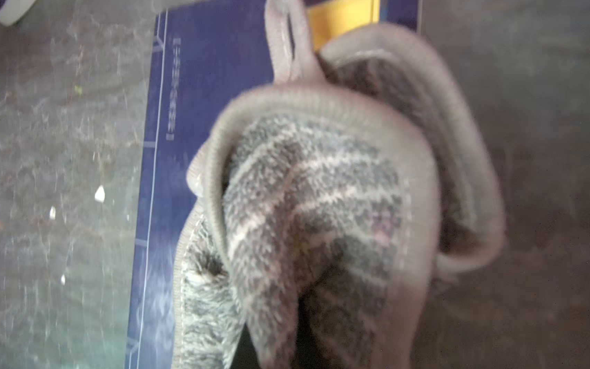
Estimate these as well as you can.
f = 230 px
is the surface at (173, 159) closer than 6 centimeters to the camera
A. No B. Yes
A
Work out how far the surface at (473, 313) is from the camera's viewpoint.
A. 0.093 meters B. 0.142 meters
A
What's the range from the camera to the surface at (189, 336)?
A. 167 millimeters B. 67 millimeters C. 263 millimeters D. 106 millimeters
D
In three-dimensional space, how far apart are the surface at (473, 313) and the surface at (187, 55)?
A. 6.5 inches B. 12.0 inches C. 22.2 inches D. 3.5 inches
A
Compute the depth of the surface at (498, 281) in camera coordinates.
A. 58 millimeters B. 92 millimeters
B
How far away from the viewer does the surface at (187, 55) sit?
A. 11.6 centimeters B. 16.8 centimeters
A
